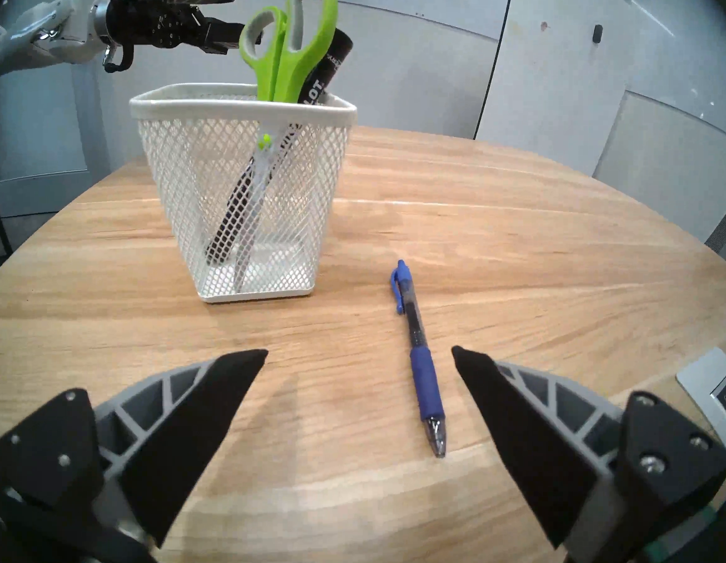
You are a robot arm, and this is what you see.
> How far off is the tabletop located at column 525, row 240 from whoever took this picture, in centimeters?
31.3 cm
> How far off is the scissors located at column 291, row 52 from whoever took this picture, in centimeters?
15.8 cm
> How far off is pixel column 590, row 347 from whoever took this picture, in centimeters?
19.0 cm
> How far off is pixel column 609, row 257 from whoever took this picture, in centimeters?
31.7 cm
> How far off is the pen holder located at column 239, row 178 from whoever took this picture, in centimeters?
13.0 cm
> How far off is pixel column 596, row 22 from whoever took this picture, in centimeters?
144.7 cm
